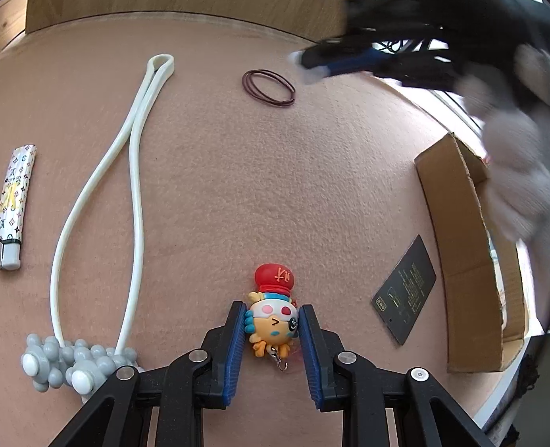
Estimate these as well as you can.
**From the camera, how far is the open cardboard box @ (466,229)? Tell me briefly.**
Maybe 19.9 centimeters.

**Identify whichever of the pink cloth @ (271,173) and point (275,343) lies farther from the camera. Answer in a sentence.**
The pink cloth @ (271,173) sits farther back.

**Q: distance between the pink cloth @ (271,173) and the open cardboard box @ (466,229)? Answer in a sentence.**
It's about 20.8 centimeters.

**From the camera, how far is point (213,293)? Tell me briefly.**
Approximately 11.9 centimeters.

**how far is it point (213,293) to the black card @ (404,290)
Tell me briefly.**
14.9 centimeters or so.

**Could you check which is nearer to the camera, the black card @ (404,290) or point (322,81)? Tell me briefly.**
Looks like the black card @ (404,290).

